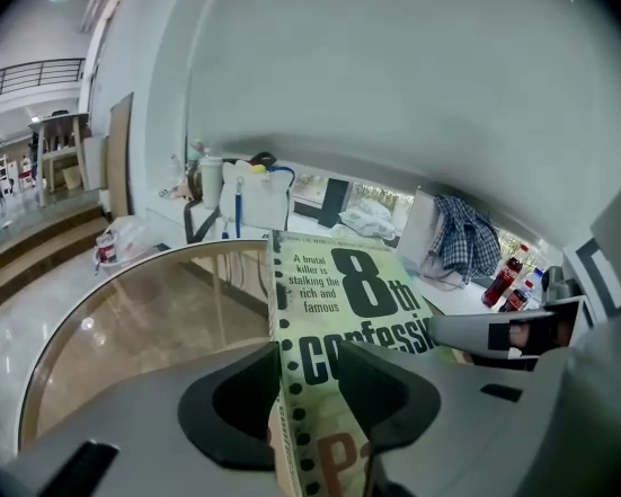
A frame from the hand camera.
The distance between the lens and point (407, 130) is 40 cm.
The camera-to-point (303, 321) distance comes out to 11 cm.
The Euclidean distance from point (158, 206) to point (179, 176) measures 23 cm.
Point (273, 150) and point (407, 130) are 47 cm apart.
